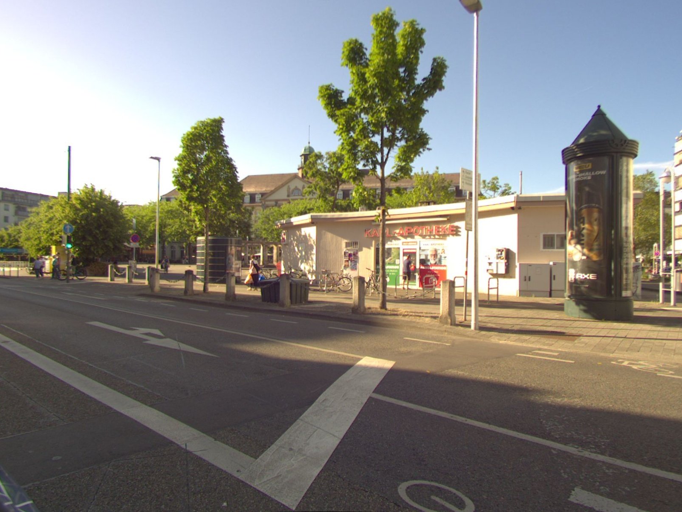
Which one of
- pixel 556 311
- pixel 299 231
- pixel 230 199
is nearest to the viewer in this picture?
pixel 556 311

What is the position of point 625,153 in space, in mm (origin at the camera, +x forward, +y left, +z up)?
(10755, -7017, 2455)

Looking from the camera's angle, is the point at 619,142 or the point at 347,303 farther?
the point at 347,303

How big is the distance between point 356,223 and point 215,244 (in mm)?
8236

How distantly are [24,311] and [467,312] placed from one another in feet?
37.4

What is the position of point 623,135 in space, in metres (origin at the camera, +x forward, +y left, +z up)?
(10.62, -6.88, 2.85)

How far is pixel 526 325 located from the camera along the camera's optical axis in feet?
31.8

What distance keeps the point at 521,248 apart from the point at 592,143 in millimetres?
7229

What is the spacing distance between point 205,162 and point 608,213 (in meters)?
13.8

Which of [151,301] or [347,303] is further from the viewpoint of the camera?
[151,301]

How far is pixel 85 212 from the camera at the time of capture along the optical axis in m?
33.2

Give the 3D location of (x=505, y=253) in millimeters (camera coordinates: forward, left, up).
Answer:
(17920, -6841, 108)

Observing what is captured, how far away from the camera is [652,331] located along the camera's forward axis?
29.1ft

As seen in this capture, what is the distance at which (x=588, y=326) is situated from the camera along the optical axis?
30.9ft

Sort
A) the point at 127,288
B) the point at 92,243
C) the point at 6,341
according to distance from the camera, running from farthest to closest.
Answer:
the point at 92,243 > the point at 127,288 > the point at 6,341

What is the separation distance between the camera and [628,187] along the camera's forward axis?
10802 millimetres

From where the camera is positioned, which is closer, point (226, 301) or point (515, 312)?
point (515, 312)

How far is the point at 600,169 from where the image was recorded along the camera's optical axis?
10774 millimetres

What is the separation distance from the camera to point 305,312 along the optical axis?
11.9m

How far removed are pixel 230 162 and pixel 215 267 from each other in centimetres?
801

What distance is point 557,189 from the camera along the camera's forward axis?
16971mm

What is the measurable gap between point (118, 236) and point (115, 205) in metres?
2.55

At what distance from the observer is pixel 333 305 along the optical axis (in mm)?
12807
